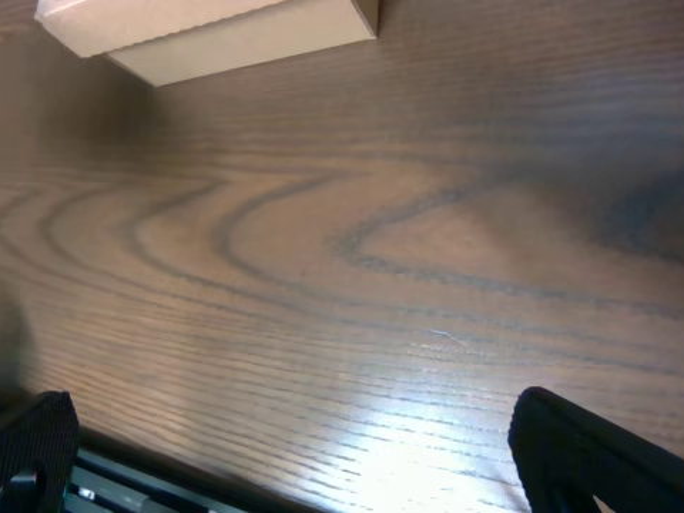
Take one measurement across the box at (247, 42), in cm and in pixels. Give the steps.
Physical span ~ 18.6 cm
Endpoints: (64, 42), (346, 42)
Apparent span = 346 - 64 = 282 px
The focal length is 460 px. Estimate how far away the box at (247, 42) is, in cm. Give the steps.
Depth = focal length * physical span / apparent span = 460 * 18.6 / 282 = 30.3 cm
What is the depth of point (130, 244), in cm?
37.4
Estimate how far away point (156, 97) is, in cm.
38.3
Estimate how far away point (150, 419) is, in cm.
34.0
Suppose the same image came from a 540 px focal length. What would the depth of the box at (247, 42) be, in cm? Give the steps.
Depth = focal length * physical span / apparent span = 540 * 18.6 / 282 = 35.6 cm
